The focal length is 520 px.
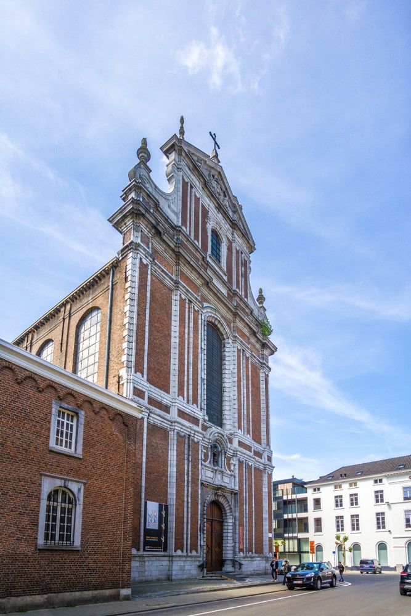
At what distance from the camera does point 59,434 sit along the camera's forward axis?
15.2m

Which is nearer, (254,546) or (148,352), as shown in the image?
(148,352)

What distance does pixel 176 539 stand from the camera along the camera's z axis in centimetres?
2308

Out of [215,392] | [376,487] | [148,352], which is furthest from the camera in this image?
[376,487]

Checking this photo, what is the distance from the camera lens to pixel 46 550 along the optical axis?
13742 millimetres

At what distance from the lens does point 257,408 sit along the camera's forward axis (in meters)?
35.6

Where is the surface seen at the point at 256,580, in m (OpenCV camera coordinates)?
(2.58, 13.91, 26.66)

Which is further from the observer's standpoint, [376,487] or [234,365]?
[376,487]

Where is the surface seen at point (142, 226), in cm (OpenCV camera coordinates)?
(-309, -402, 2570)

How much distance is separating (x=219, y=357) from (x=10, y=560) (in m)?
20.7

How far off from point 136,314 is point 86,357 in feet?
15.4

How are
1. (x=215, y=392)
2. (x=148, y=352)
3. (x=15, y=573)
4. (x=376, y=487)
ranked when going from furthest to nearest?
1. (x=376, y=487)
2. (x=215, y=392)
3. (x=148, y=352)
4. (x=15, y=573)

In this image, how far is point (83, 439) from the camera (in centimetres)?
1588

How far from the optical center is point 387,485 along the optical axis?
61.0m

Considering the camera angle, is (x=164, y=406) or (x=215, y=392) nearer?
(x=164, y=406)

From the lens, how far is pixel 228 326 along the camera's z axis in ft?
110

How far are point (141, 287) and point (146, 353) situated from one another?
316 cm

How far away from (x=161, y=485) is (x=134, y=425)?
613 centimetres

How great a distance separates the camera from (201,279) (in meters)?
30.3

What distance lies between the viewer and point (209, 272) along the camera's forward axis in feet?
104

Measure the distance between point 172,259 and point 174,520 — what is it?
13.0m

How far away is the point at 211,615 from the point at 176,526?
34.8ft

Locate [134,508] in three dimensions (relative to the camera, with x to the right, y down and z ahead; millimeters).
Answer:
(-2818, 7976, 20781)
